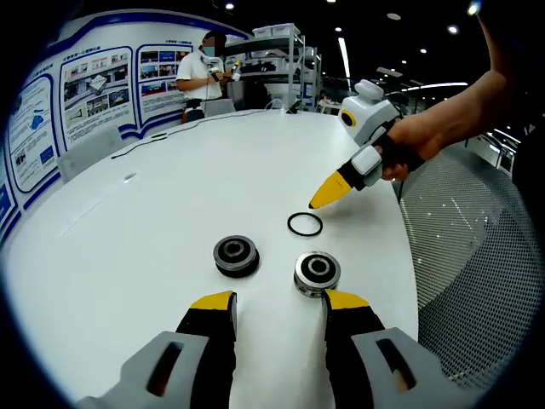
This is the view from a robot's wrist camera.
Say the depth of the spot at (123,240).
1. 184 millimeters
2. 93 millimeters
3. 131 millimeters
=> 1
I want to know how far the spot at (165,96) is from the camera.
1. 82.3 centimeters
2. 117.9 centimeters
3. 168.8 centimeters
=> 3
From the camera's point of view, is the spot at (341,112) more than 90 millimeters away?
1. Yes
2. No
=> 1
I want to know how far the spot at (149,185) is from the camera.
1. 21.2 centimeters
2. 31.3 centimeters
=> 2
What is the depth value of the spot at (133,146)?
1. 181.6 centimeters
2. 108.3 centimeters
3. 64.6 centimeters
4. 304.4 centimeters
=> 3
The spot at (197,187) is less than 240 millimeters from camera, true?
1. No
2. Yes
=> 1
